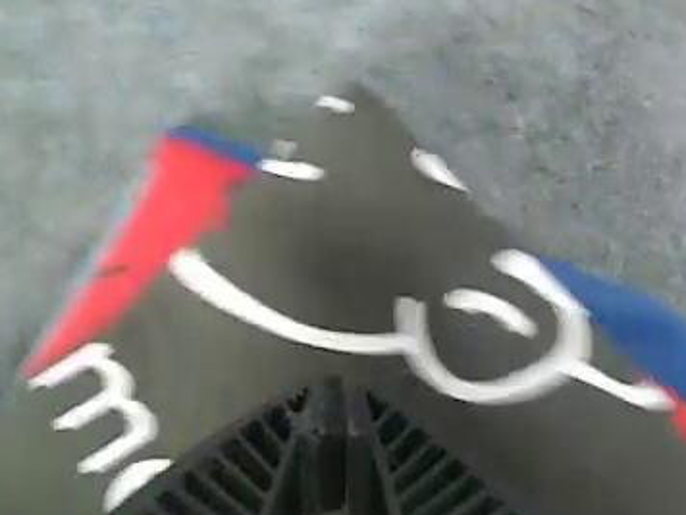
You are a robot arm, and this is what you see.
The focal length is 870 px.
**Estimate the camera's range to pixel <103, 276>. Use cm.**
Looks like 16.6 centimeters.

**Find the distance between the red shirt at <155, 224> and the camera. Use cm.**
It's 16.7 centimeters away.

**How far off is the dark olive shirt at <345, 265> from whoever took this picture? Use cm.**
Estimated at 15.5 centimeters.

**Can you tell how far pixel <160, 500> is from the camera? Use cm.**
I'd estimate 10.3 centimeters.

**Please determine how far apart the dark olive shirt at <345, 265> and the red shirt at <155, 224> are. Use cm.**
~3.9 centimeters

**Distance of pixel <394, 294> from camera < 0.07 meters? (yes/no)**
no

